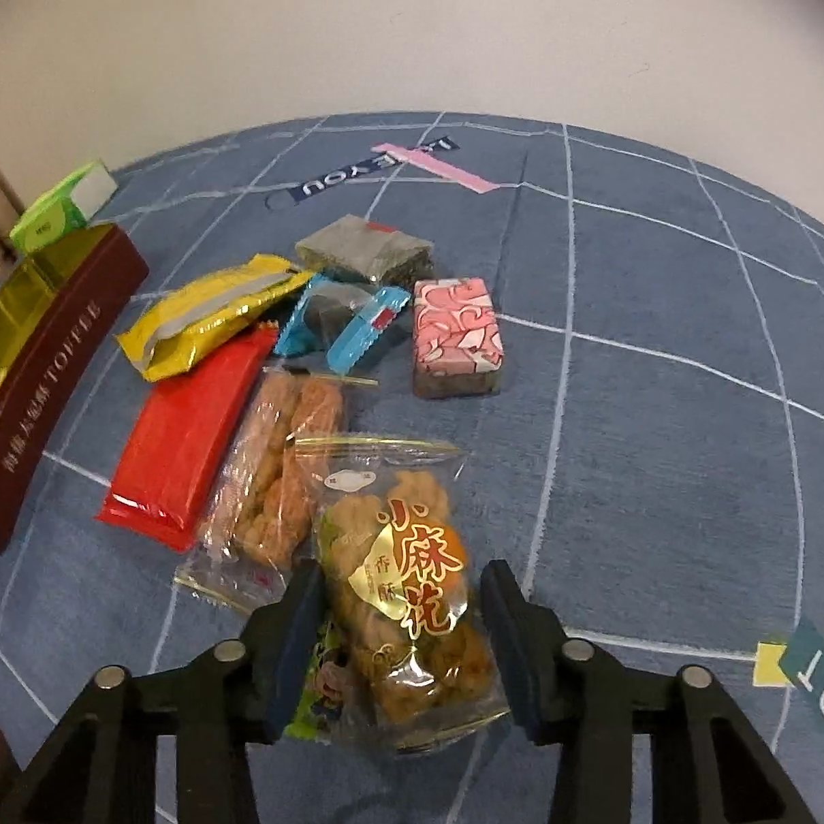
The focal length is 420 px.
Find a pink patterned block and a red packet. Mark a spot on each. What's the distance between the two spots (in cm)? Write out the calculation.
Pink patterned block: at (457, 339), depth ≈ 15.0 cm
Red packet: at (182, 434), depth ≈ 16.0 cm
Difference across the image ≈ 11.8 cm
Depth difference = 16.0 − 15.0 = 1.0 cm
Straight-line distance = √(difference across the image² + depth difference²) = √(11.8² + 1.0²) = 11.8 cm
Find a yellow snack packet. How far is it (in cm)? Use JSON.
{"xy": [212, 308], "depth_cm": 17.4}
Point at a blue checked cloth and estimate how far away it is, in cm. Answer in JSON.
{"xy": [711, 450], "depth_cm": 14.1}
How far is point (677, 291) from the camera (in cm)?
17.8
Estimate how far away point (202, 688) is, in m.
0.063
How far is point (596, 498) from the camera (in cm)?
14.1
